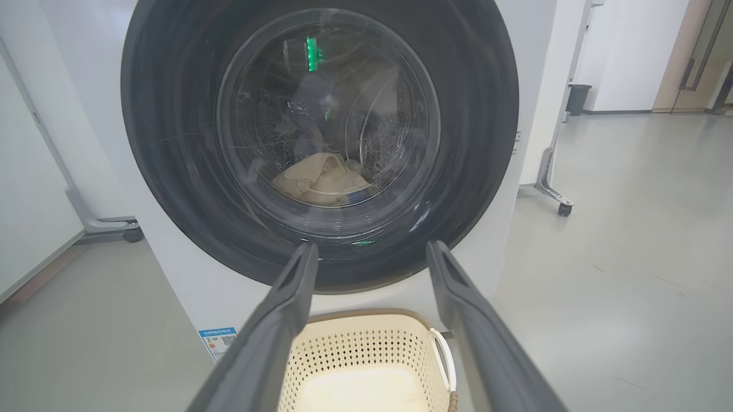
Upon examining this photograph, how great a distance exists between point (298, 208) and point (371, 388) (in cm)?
37.8

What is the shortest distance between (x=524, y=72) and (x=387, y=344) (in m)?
0.509

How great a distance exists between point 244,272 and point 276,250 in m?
0.065

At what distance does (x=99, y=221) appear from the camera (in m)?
0.961

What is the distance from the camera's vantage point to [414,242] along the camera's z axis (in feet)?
1.476

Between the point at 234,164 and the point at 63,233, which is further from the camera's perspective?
the point at 63,233

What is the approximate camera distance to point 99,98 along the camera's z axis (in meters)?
0.333

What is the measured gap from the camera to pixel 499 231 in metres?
0.495

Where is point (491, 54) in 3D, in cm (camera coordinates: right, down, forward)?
(15.0, -20.1, 33.3)

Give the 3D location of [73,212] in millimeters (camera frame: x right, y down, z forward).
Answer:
(-1015, -28, 915)

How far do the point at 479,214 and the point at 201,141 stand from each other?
40.9 cm

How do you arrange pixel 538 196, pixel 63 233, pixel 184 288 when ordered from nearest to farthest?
pixel 184 288 < pixel 63 233 < pixel 538 196

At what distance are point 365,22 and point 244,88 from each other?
0.183 metres

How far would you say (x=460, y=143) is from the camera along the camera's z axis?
40.1 centimetres

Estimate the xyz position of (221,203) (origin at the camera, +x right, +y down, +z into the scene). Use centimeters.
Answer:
(-21.1, -2.4, 40.3)

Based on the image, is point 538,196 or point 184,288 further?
point 538,196

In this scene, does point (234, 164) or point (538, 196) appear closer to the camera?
point (234, 164)

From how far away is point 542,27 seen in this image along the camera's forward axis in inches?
13.40

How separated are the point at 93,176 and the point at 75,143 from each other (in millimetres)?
112

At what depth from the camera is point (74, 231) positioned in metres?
0.913

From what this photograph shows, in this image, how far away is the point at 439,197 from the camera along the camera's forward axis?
1.406 feet

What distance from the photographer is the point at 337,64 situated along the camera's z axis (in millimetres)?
398

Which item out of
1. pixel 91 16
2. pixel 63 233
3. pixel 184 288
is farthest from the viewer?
pixel 63 233
